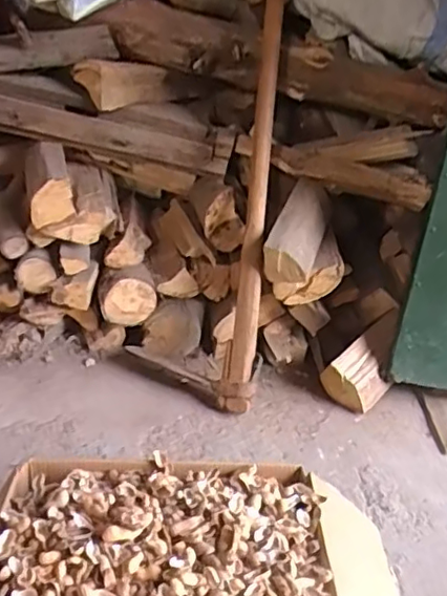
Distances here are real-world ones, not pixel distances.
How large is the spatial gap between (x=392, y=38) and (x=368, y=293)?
1.468 feet

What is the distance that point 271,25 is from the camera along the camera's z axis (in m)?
1.01

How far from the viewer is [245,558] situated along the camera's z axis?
2.041ft

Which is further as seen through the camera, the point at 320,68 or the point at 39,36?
the point at 320,68

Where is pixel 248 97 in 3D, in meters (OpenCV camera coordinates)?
(0.052, -0.386, 1.279)

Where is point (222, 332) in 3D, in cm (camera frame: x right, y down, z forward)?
(0.2, 6.6, 116.5)

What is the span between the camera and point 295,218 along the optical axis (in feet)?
3.54

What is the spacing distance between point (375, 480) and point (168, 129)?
69.1 centimetres

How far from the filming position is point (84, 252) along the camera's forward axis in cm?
110.4

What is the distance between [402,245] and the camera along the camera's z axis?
4.036 ft

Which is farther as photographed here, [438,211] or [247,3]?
[247,3]

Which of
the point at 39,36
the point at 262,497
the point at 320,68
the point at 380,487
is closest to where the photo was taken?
the point at 262,497

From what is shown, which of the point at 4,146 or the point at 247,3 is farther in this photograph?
the point at 4,146

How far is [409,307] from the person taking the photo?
103.8 centimetres

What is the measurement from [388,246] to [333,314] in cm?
17.7

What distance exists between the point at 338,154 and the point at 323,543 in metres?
0.73

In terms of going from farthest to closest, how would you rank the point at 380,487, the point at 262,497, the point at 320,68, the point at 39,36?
the point at 320,68
the point at 39,36
the point at 380,487
the point at 262,497

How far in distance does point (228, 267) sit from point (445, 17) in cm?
56.3

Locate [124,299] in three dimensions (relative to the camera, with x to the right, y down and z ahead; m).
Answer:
(-0.171, 0.007, 1.131)

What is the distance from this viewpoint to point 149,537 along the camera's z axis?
63.6cm

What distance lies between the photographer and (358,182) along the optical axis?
1179 mm

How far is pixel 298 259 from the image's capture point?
1.02 meters

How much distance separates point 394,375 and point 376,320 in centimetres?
12.4
